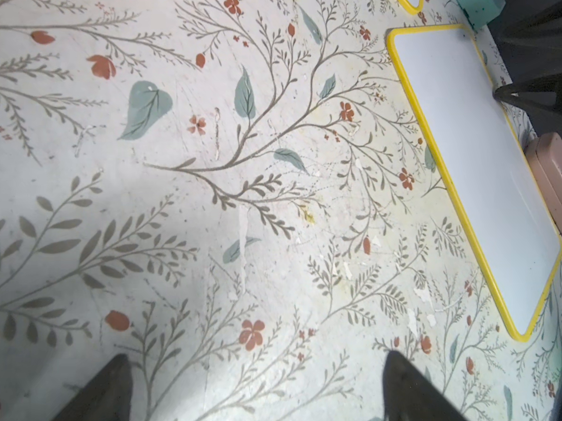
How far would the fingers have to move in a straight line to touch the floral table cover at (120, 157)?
I'd put it at 0.10 metres.
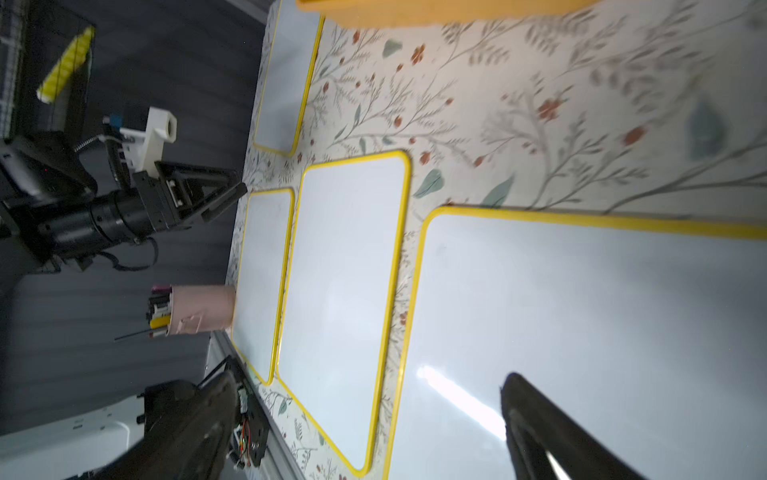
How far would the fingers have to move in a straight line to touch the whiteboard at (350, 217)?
I'd put it at 0.23 metres.
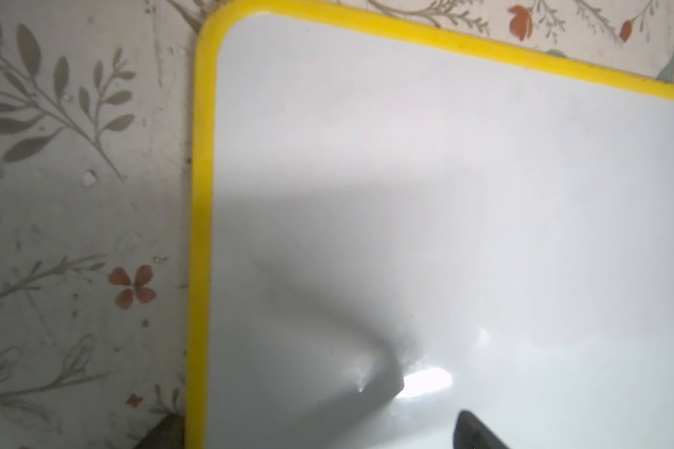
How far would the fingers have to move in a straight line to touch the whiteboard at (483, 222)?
I'd put it at 0.09 metres.
